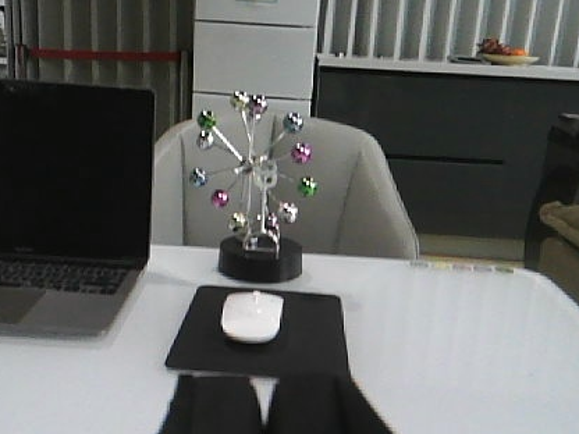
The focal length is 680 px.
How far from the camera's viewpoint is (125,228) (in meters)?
0.813

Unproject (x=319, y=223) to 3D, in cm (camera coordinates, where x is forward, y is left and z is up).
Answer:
(105.3, -4.6, -1.0)

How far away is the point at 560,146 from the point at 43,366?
1.909 m

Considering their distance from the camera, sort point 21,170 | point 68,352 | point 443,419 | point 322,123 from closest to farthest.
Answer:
point 443,419
point 68,352
point 21,170
point 322,123

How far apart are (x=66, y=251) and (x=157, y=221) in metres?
0.202

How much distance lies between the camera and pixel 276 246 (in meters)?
0.823

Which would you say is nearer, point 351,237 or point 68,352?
point 68,352

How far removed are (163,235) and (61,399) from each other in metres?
0.506

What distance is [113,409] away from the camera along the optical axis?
1.685ft

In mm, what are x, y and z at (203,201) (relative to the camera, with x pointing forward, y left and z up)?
(1061, 133, 25)

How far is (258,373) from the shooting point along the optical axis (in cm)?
57.6

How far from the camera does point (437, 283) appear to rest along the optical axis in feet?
2.735

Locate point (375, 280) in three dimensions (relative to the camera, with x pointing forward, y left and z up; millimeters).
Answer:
(829, -103, -76)

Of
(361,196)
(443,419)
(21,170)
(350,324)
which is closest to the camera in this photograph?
(443,419)

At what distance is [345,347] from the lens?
0.644m

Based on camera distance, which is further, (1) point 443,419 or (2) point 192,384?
(1) point 443,419

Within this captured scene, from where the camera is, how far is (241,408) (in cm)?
10.7

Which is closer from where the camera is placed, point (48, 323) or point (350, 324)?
point (48, 323)

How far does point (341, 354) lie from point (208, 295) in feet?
0.597

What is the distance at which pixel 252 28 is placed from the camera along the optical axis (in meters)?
3.145

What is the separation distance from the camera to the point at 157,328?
655 mm

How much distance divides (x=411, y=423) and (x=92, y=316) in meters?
0.315

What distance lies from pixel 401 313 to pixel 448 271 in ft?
0.541
